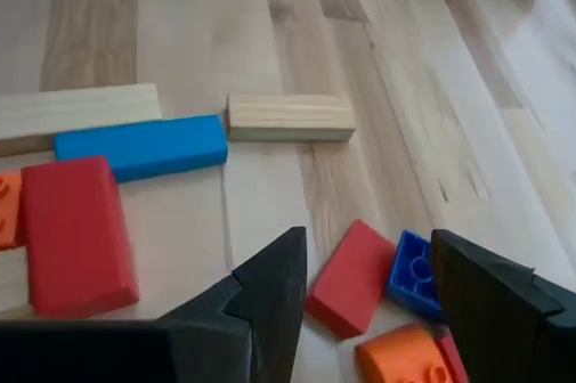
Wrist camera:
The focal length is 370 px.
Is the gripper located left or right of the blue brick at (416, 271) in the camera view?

left

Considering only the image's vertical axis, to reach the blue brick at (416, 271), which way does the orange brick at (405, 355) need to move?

up

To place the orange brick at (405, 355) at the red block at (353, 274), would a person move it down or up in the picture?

up

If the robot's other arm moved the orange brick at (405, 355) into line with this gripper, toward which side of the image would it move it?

left

